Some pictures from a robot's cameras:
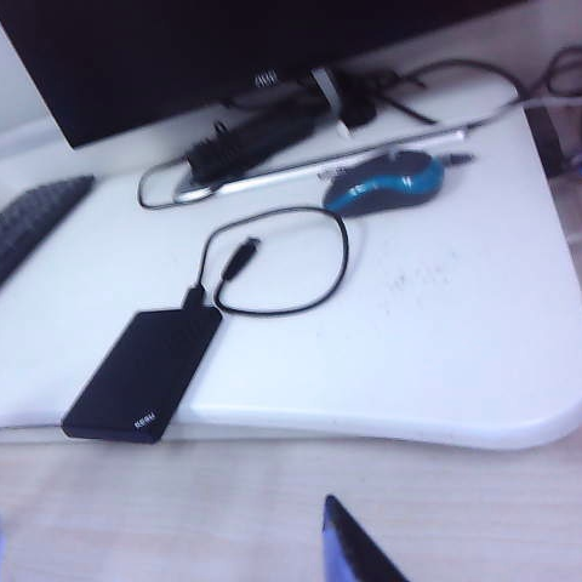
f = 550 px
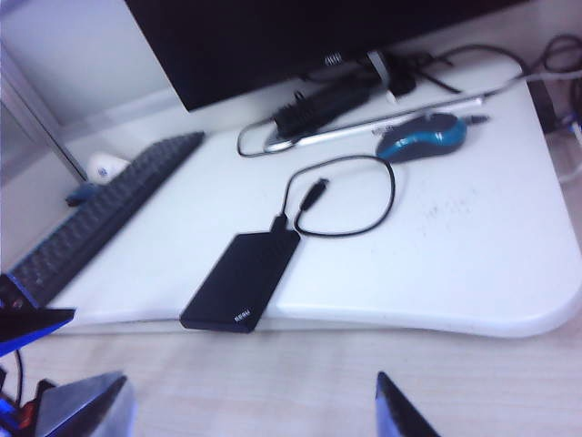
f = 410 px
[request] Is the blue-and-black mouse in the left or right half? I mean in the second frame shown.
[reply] right
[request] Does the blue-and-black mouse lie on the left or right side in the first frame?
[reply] right
